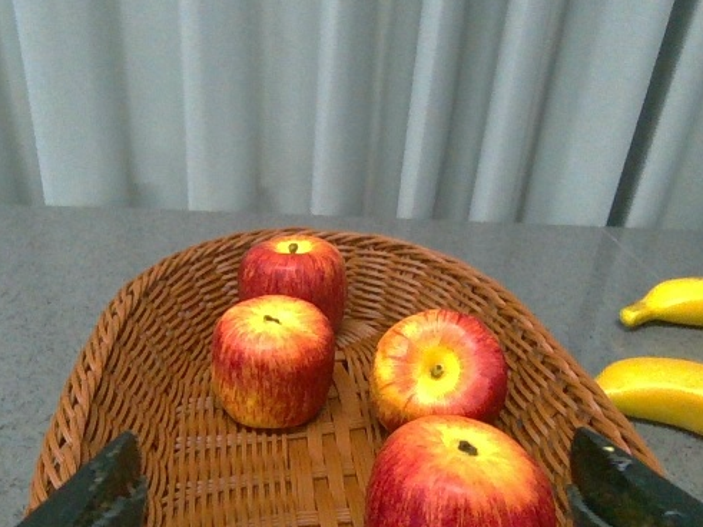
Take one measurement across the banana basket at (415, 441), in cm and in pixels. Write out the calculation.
Actual span ≈ 24.1 cm
Endpoints: (43, 441), (643, 441)
Apparent span = 643 − 43 = 600 px
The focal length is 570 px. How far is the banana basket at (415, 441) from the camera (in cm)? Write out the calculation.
Distance from the camera = focal length × actual span ÷ apparent span = 570 × 24.1 ÷ 600 = 22.9 cm
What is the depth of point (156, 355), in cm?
33.4
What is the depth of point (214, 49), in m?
0.570
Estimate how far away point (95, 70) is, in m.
0.597
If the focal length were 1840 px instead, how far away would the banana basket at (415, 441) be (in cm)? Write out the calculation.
Distance from the camera = focal length × actual span ÷ apparent span = 1840 × 24.1 ÷ 600 = 73.9 cm
